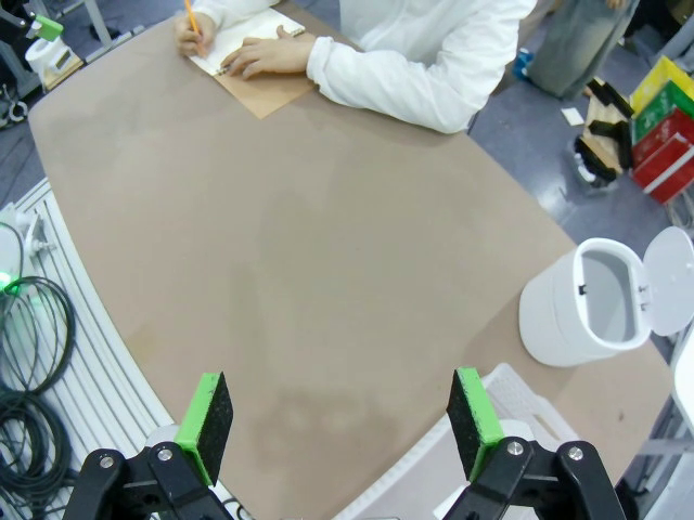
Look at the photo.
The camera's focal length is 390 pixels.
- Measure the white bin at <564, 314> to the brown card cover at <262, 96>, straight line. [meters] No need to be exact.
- 0.55 m
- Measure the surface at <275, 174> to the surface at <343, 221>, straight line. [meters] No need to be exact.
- 0.12 m
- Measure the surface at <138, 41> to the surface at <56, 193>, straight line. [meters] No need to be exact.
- 0.38 m
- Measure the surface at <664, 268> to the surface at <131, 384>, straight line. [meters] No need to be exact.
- 0.77 m
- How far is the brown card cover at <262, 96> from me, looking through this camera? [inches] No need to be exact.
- 24 in
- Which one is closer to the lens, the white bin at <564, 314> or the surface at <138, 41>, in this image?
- the white bin at <564, 314>
